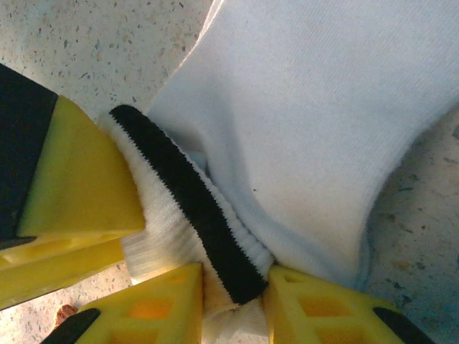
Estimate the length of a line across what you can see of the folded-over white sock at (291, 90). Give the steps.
Actual size ≈ 7.6 cm
Edge pixels: (198, 41), (405, 151)
Size in the image = sqrt((405 - 198)^2 + (151 - 41)^2) = 234 px
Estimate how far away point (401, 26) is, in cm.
7.4
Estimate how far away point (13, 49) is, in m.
0.176
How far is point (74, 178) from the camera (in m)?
0.068
